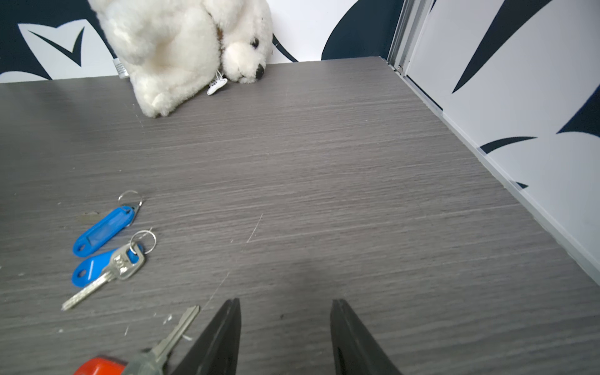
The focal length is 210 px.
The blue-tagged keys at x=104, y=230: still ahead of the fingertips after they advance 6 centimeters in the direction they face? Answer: yes
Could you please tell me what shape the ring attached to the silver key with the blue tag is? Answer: Round, like a loop
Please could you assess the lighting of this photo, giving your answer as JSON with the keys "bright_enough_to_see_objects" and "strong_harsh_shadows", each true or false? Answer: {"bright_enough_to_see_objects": true, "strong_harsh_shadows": false}
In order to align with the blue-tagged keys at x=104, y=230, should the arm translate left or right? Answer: left
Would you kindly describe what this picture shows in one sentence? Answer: A gripper's two dark fingers reach over a grey wood-grain surface holding keys with blue and red tags or covers, with a fluffy white stuffed animal near the back and dark-and-white patterned panels behind.
